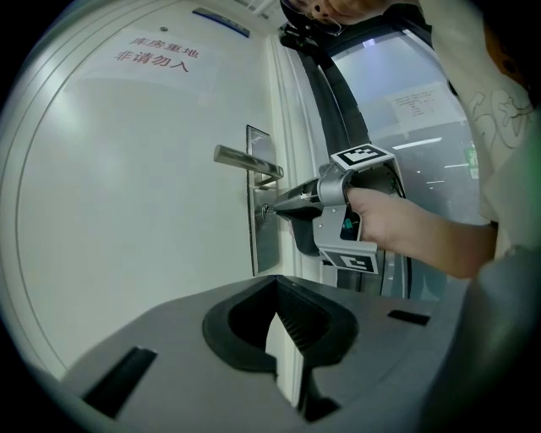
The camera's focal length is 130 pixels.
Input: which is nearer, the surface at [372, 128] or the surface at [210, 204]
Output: the surface at [210, 204]
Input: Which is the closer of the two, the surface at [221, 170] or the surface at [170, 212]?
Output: the surface at [170, 212]
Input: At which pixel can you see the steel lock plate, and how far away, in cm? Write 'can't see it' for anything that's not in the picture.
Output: [263, 245], 26 cm
